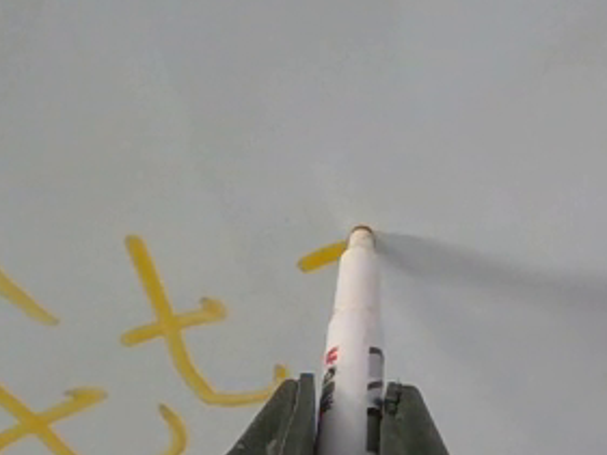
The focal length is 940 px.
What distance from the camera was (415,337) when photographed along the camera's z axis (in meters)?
0.199

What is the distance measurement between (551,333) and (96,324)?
0.096m

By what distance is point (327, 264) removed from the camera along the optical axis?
19.2 centimetres

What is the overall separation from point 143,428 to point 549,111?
111 millimetres

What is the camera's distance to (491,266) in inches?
7.54

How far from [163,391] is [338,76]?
0.263 ft

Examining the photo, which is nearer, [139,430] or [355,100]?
[355,100]

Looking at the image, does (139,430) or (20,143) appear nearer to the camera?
(20,143)

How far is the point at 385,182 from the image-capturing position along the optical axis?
18.2 centimetres

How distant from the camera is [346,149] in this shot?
0.180 m

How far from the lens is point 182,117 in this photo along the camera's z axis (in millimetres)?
177

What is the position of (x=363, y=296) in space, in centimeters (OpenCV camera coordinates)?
(1.1, 1.2, 16.6)

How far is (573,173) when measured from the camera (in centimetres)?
18.1

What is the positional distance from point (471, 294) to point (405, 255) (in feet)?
0.057

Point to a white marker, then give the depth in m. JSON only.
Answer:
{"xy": [348, 341], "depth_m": 0.152}

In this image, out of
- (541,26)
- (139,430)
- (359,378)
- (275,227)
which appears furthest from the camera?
(139,430)

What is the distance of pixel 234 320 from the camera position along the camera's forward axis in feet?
0.648

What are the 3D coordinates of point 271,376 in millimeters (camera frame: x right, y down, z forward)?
(-7, 33, 204)
